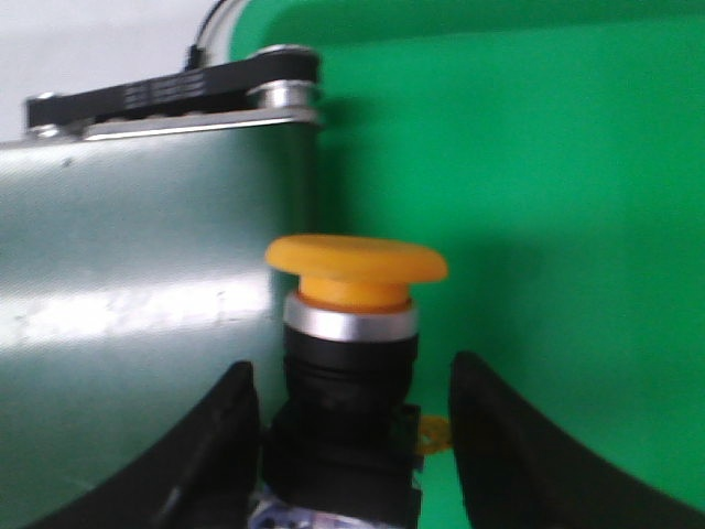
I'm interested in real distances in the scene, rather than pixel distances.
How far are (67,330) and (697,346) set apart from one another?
0.860 ft

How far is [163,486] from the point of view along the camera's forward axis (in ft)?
0.232

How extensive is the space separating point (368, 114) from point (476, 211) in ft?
0.223

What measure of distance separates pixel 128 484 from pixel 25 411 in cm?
13.5

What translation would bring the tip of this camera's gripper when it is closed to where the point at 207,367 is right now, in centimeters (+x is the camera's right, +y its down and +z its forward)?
(-5.1, 0.7, 6.7)

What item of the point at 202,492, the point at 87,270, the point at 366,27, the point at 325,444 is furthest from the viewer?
the point at 366,27

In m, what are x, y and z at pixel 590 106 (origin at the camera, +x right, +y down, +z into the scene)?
(0.114, -0.069, 0.258)

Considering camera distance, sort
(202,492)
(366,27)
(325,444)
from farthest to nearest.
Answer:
(366,27)
(325,444)
(202,492)

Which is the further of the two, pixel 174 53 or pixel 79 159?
pixel 174 53

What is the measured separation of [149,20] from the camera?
0.259 meters

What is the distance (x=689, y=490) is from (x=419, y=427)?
205 millimetres

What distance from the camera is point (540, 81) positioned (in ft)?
0.852

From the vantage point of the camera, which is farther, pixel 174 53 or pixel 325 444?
pixel 174 53

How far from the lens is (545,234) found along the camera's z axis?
25.4cm

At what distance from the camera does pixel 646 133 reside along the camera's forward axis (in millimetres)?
256

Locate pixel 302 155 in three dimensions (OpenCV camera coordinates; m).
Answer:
(-0.017, -0.034, 0.192)

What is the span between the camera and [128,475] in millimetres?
74

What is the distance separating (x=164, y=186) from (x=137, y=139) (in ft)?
0.061

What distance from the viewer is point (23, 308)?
181mm

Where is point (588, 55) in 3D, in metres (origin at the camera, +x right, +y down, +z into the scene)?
(0.114, -0.093, 0.261)

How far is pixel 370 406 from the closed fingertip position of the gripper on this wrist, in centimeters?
1.6

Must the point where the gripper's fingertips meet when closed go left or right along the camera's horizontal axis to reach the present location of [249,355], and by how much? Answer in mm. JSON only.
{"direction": "left", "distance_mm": 37}

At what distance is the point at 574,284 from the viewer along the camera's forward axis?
0.252 meters

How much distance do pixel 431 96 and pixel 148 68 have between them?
5.27 inches

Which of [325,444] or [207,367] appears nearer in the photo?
[325,444]

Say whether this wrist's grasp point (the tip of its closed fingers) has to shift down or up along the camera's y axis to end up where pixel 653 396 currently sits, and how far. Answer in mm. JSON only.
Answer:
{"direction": "down", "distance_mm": 34}

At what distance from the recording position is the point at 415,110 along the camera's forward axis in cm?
25.6
